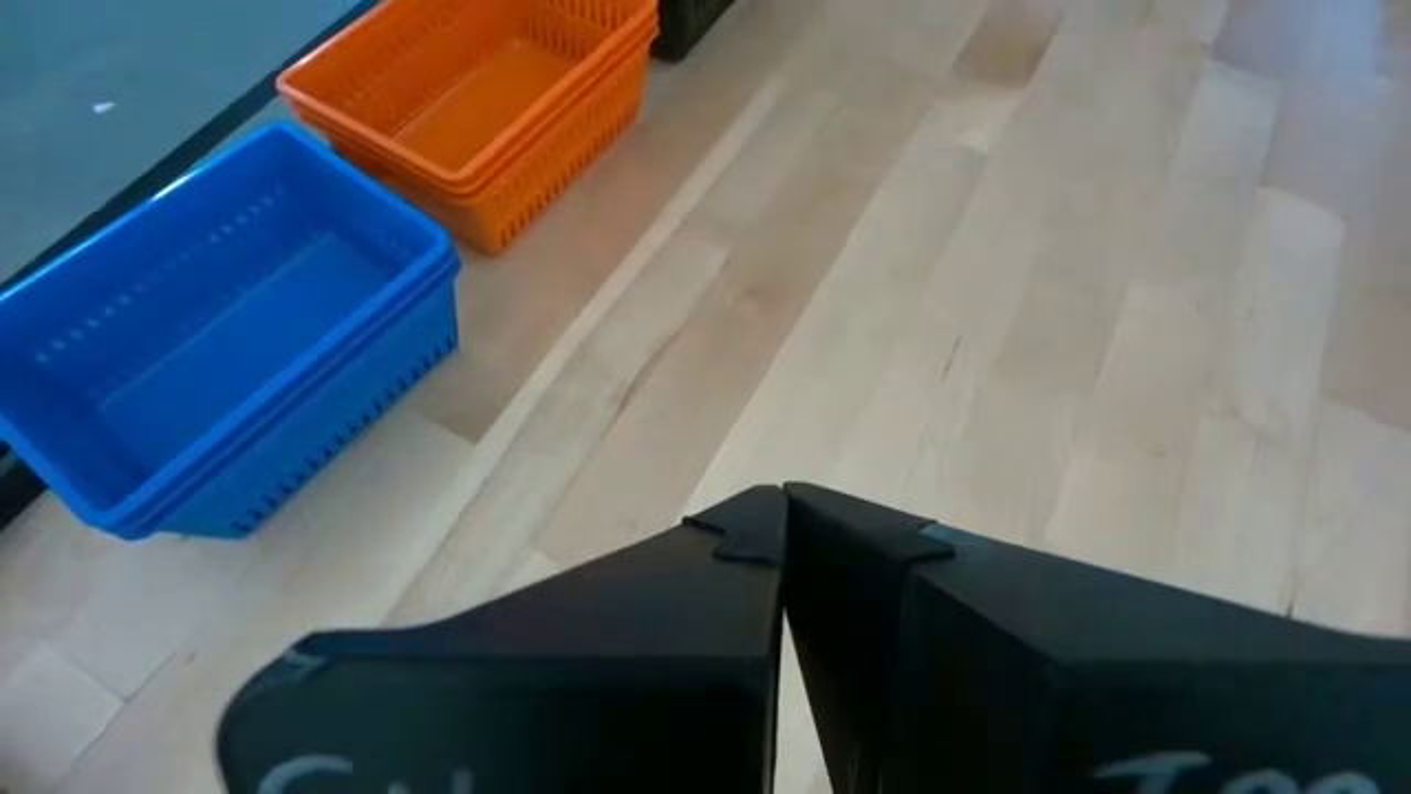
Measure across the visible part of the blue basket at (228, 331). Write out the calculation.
Real size ≈ 16.4 cm
Edge pixels: (48, 484), (376, 186)
Apparent size = √((376 - 48)² + (484 - 186)²) = 443 px
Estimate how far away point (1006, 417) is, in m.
0.340
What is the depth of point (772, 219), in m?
0.402
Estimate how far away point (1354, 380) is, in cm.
35.8
